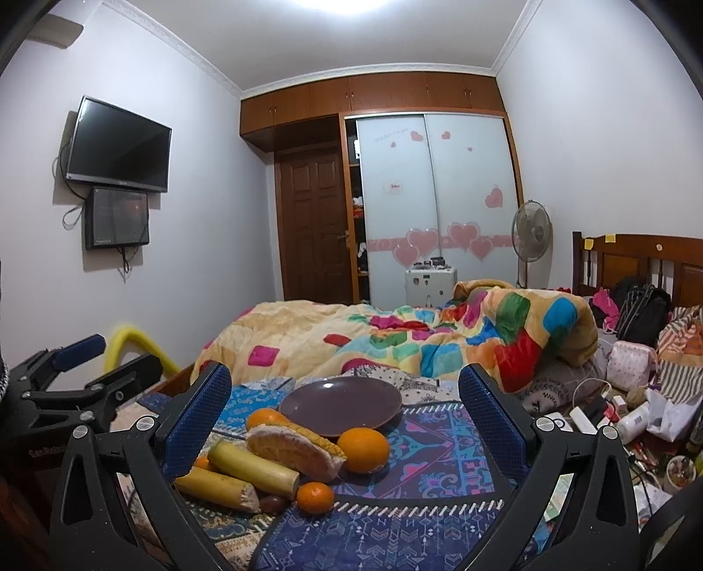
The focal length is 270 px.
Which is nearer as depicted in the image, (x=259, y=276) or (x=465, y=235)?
(x=465, y=235)

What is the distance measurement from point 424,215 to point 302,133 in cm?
147.8

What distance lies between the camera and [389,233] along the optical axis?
219.4 centimetres

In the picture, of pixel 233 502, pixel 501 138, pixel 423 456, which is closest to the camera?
pixel 233 502

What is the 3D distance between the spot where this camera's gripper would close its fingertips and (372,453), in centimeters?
19.3

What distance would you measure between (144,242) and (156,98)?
3.255 feet

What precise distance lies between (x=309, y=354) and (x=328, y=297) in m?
2.203

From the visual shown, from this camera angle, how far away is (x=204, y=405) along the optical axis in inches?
3.43

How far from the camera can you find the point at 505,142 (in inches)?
72.27

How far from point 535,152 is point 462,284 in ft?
4.701

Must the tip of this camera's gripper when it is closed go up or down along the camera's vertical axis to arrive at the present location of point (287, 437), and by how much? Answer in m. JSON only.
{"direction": "down", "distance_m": 0.124}

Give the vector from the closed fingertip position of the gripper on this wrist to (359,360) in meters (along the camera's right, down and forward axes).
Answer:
(0.036, 0.131, 0.511)

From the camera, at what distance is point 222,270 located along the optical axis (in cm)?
204.1

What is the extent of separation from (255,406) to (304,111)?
8.159 ft

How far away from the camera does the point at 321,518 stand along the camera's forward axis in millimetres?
195

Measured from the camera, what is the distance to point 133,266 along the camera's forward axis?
113.9 cm

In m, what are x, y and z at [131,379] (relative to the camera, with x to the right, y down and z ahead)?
(-0.109, 0.045, 0.103)

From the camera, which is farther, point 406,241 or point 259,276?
point 259,276

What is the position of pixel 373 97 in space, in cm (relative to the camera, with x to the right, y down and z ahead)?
(26.4, -172.7, 196.4)

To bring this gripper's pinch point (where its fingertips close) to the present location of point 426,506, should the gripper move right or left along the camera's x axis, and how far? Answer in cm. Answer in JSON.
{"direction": "right", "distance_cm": 8.2}

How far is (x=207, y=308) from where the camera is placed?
1.812 m

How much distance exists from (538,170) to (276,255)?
2.730m

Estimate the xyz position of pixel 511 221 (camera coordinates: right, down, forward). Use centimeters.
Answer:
(143.4, -59.9, 194.9)

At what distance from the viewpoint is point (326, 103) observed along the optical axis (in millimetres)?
2041

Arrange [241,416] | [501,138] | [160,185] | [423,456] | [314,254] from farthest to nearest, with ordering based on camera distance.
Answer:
1. [314,254]
2. [501,138]
3. [160,185]
4. [241,416]
5. [423,456]

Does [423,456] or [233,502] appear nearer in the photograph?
[233,502]

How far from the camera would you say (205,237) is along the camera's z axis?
182.5 centimetres
